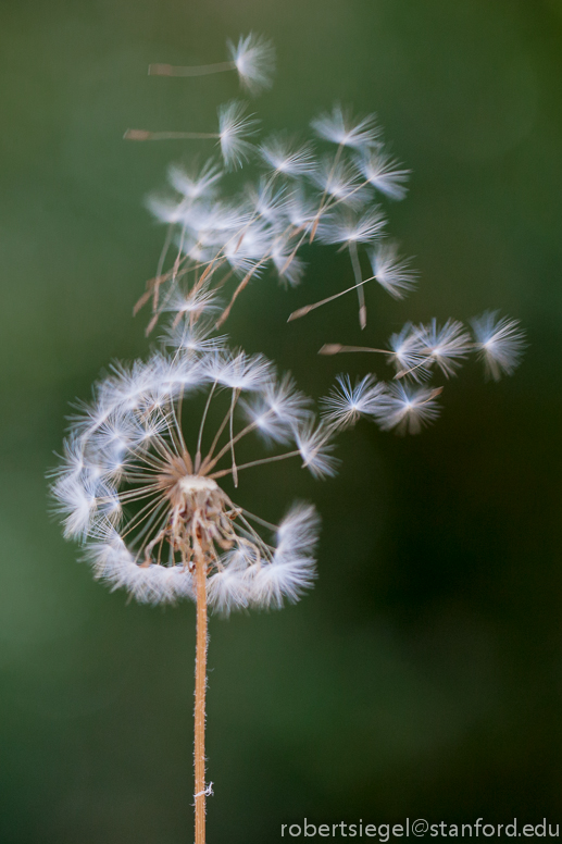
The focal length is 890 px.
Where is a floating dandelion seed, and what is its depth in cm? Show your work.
Position in the image: (224, 135)
Opposite edges: (123, 136), (254, 133)
Size in the image = sqrt((254 - 123)^2 + (136 - 133)^2) = 131 px
Real size ≈ 1.5 cm
Depth = focal length * real size / size in the image = 890 * 1.5 / 131 = 10.2 cm
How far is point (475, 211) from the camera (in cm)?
14.2
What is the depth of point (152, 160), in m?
0.140
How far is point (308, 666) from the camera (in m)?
0.141
